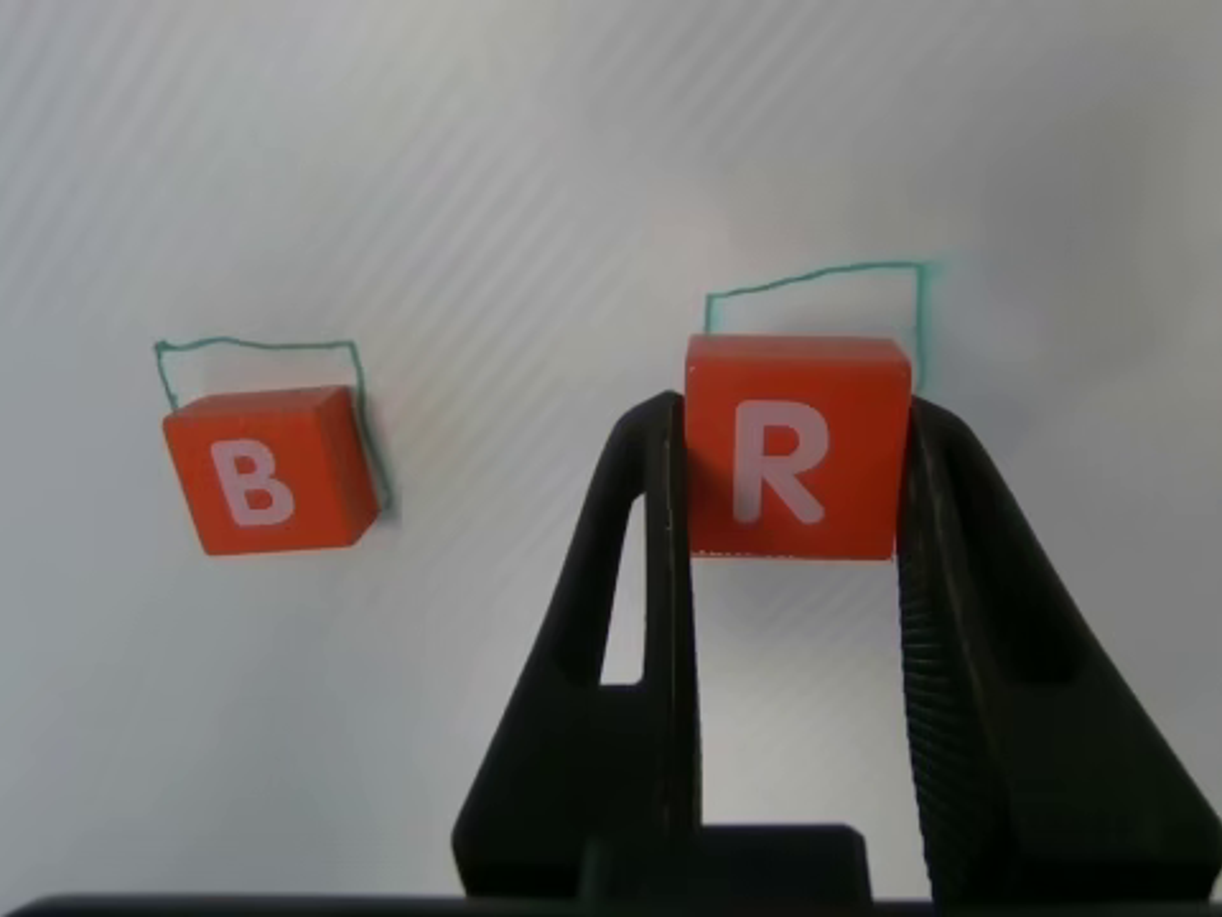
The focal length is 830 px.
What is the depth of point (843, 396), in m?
0.11
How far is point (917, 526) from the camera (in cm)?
10.3
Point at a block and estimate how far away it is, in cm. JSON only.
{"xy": [793, 398], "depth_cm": 10.9}
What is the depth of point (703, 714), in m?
0.19
